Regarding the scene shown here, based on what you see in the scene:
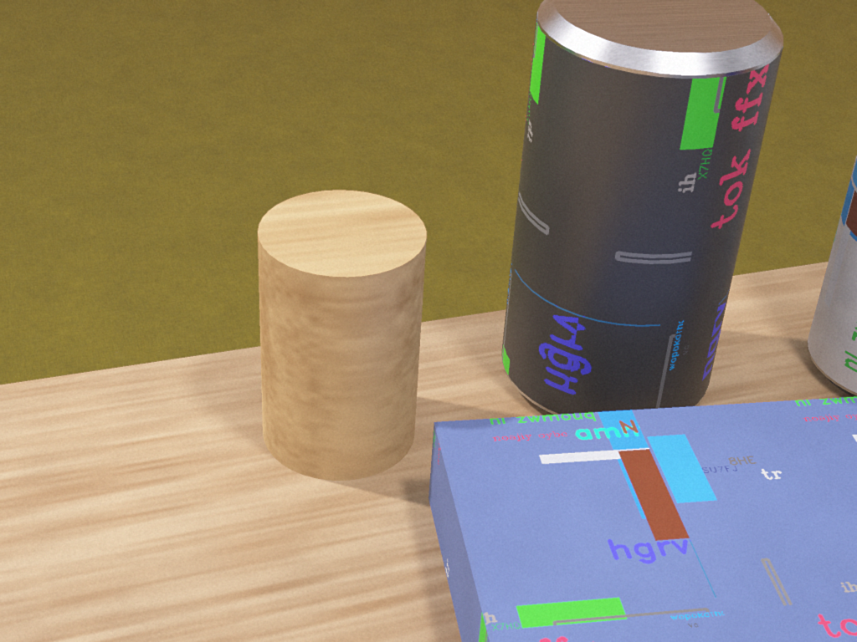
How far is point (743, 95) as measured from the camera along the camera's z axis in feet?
1.10

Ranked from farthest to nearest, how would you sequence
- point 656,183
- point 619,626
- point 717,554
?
1. point 656,183
2. point 717,554
3. point 619,626

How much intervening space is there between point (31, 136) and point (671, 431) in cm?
199.0

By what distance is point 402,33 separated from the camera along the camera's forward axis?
2.62 m

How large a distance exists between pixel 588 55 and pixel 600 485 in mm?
109

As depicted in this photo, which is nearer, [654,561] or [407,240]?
[654,561]

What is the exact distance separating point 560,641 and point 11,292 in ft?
5.34

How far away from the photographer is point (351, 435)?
14.28 inches

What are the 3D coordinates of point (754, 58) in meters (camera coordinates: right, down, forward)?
(0.083, -0.067, 0.333)

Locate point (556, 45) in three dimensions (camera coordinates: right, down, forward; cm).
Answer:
(3.3, -7.2, 34.0)

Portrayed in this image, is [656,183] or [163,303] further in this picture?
[163,303]

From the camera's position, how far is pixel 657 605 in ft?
0.98

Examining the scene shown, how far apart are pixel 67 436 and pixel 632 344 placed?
0.542ft

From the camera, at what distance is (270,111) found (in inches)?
90.47

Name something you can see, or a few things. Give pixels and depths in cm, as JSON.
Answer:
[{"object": "can", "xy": [633, 197], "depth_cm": 34.6}]

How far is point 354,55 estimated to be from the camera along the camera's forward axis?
8.255 feet

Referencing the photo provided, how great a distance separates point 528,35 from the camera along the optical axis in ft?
8.67

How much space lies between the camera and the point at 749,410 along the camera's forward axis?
1.183ft
